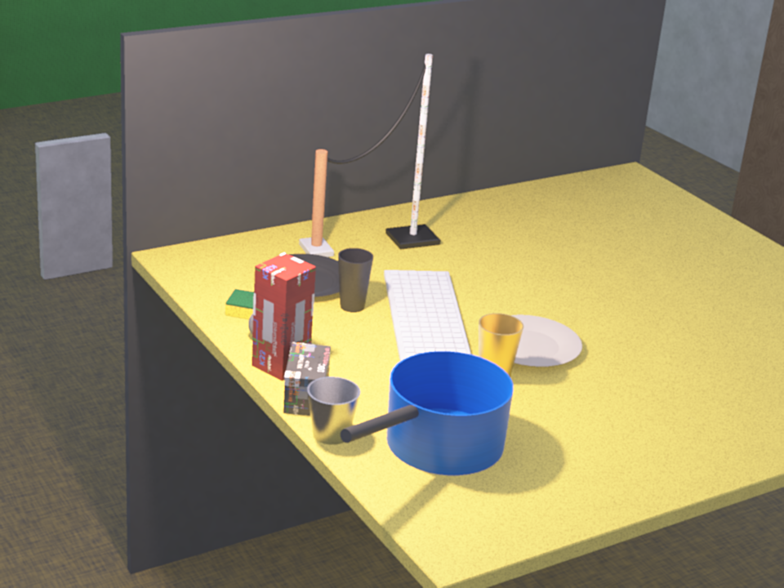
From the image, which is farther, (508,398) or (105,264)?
(105,264)

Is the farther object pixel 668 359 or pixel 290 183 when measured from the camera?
pixel 290 183

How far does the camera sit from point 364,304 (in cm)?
278.2

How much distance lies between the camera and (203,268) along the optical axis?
9.485 feet

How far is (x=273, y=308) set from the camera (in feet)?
8.15

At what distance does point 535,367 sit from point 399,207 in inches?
27.65

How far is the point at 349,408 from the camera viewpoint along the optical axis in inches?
92.10

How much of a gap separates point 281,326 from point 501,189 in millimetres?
1006

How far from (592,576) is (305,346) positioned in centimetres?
124.0

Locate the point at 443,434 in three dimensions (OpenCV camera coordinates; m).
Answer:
(0.081, 0.219, 2.283)

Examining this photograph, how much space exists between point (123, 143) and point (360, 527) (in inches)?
46.64

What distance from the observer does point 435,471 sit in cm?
231.9

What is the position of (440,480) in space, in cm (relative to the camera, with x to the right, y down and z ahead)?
(7.7, 29.4, 230.7)

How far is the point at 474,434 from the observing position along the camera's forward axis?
2.29m

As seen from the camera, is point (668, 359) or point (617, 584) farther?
point (617, 584)

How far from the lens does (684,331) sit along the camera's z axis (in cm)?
280.7

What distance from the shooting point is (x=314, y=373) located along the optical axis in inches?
95.54
